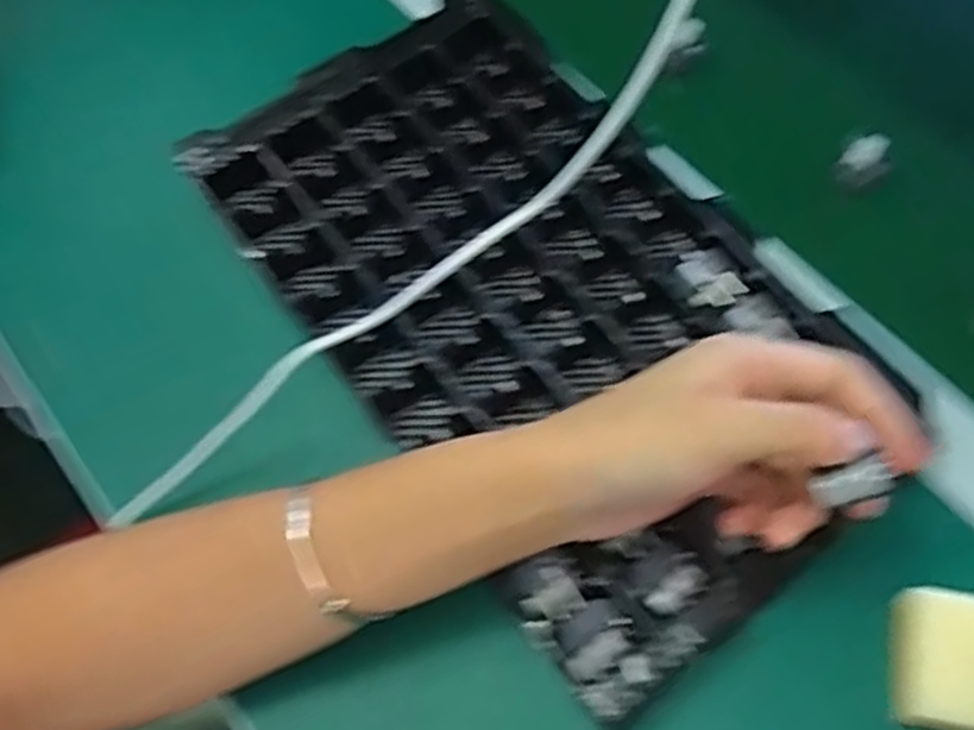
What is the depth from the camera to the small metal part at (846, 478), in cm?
32.9
